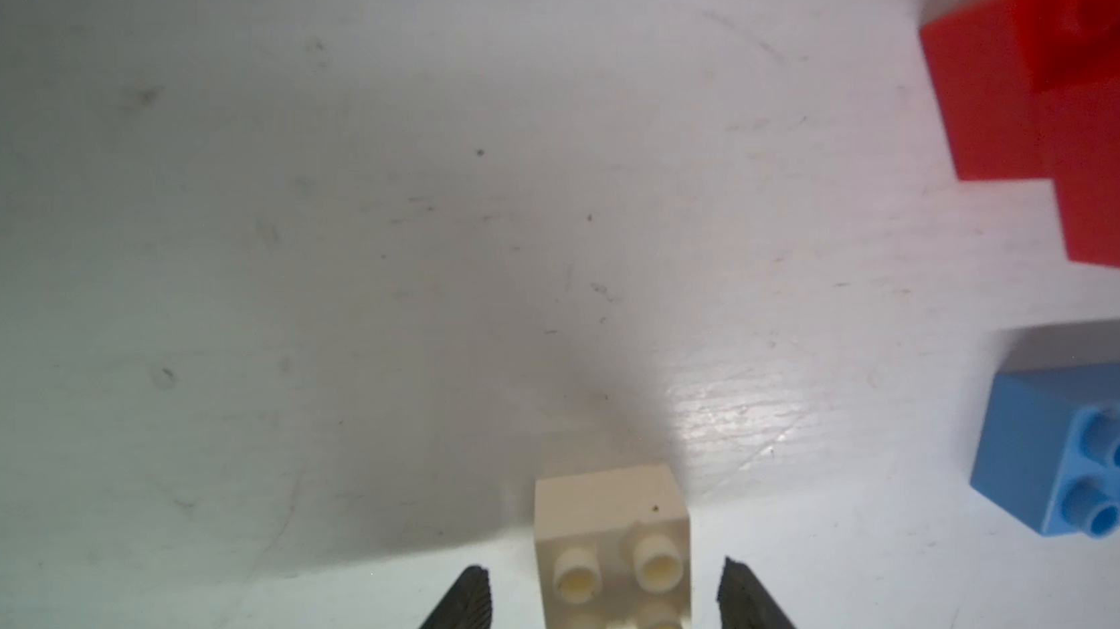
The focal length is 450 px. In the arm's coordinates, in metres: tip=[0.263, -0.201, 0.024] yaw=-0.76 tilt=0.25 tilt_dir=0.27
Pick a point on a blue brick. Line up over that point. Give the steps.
Blue brick: pixel (1113, 444)
Spot straight below the gripper: (610, 589)
Gap right in the image ≈ 0.106 m
Gap up in the image ≈ 0.028 m
Image right, in the arm's axes = (cos(yaw), sin(yaw)) = (cos(-0.76), sin(-0.76)) = (0.725, -0.689)
Image up, in the arm's axes = (-sin(yaw), cos(yaw)) = (0.689, 0.725)
Move = gap right × image right + gap up × image up = 0.106 × (0.725, -0.689) + 0.028 × (0.689, 0.725) = (0.096, -0.053) m
Goal = tip + move = (0.263, -0.201) + (0.096, -0.053) = (0.359, -0.254) m
Distance to move = √(0.096² + (-0.053)²) = 0.110 m
Lined up to begin with (within 0.02 m)? 0.110 ≥ 0.02, so no
